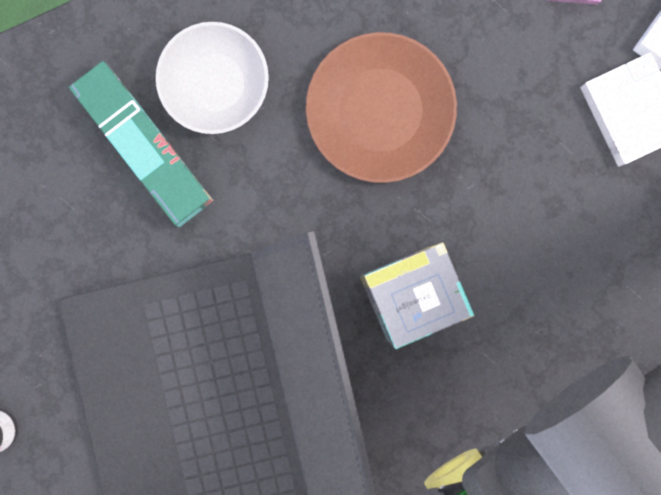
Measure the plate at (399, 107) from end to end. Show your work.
Real span ≈ 15.7 cm
Edge pixels: (306, 107), (456, 107)
Apparent span = 456 - 306 = 150 px
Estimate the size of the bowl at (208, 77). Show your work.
Real span ≈ 11.7 cm
Edge pixels: (156, 77), (268, 77)
Apparent span = 268 - 156 = 112 px
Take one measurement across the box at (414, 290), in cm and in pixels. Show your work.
Real span ≈ 7.2 cm
Edge pixels: (401, 259), (432, 333)
Apparent span = √((432 - 401)² + (333 - 259)²) = 80 px
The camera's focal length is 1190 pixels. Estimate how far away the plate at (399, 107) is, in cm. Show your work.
Distance from the camera = focal length × real span / apparent span = 1190 × 15.7 / 150 = 124.6 cm
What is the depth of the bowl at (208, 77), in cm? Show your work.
Distance from the camera = focal length × real span / apparent span = 1190 × 11.7 / 112 = 124.3 cm
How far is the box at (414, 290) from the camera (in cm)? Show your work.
Distance from the camera = focal length × real span / apparent span = 1190 × 7.2 / 80 = 107.1 cm
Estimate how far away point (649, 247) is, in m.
1.267
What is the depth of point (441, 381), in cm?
126.3
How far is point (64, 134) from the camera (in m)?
1.271
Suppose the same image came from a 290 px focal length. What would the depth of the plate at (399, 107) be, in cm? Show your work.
Distance from the camera = focal length × real span / apparent span = 290 × 15.7 / 150 = 30.4 cm
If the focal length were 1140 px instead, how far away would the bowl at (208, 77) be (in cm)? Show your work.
Distance from the camera = focal length × real span / apparent span = 1140 × 11.7 / 112 = 119.1 cm
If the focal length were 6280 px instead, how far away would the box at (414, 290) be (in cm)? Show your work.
Distance from the camera = focal length × real span / apparent span = 6280 × 7.2 / 80 = 565.2 cm
